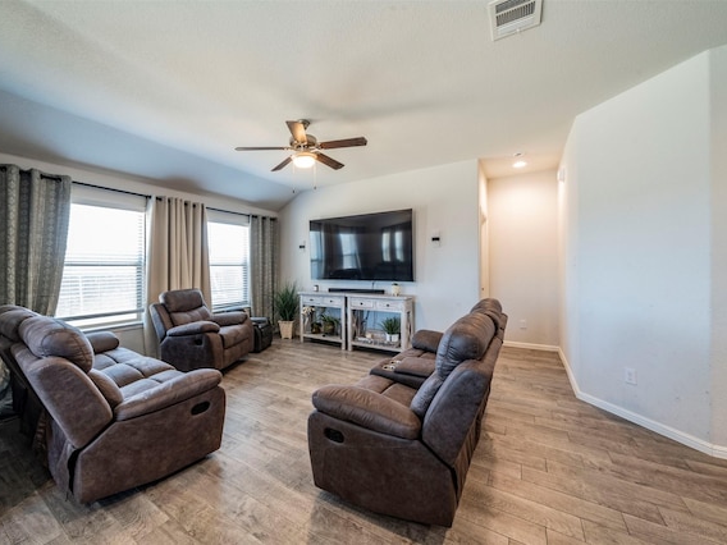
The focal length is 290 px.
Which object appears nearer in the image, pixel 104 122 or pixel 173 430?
pixel 173 430

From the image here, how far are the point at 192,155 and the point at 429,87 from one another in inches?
119

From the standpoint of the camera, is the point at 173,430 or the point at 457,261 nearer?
the point at 173,430

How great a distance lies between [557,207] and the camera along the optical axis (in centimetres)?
446

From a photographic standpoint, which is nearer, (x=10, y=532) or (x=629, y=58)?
(x=10, y=532)

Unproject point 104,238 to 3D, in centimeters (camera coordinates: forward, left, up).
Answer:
(352, 325, 42)

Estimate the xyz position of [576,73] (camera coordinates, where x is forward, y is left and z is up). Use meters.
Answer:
(2.30, -1.60, 1.51)

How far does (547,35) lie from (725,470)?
296 centimetres

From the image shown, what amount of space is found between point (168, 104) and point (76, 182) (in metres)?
1.74

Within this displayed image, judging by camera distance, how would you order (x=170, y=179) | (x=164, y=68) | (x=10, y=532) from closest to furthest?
(x=10, y=532), (x=164, y=68), (x=170, y=179)

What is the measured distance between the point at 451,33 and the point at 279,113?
1.57 meters

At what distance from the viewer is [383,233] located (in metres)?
4.57

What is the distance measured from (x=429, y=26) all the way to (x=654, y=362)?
2.96 m

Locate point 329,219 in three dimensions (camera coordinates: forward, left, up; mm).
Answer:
(5013, 602, 908)

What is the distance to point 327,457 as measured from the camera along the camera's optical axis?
159 centimetres

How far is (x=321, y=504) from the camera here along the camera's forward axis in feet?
5.30

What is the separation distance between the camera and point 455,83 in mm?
2366

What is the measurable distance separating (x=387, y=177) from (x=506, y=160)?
170 centimetres

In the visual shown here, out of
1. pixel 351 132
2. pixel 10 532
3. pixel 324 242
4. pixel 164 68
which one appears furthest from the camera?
pixel 324 242

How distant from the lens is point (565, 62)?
2.16 meters

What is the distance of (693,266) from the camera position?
7.23 ft

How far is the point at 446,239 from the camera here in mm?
4295

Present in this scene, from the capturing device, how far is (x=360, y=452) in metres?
1.50
